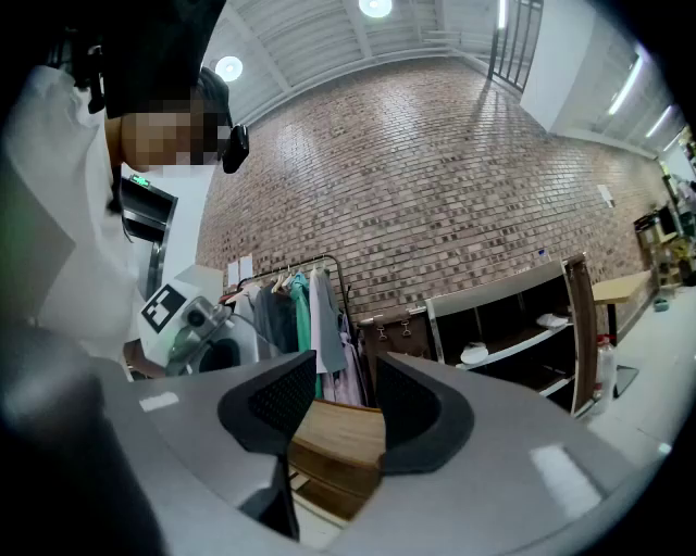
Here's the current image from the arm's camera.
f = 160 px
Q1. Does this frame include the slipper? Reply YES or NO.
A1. YES

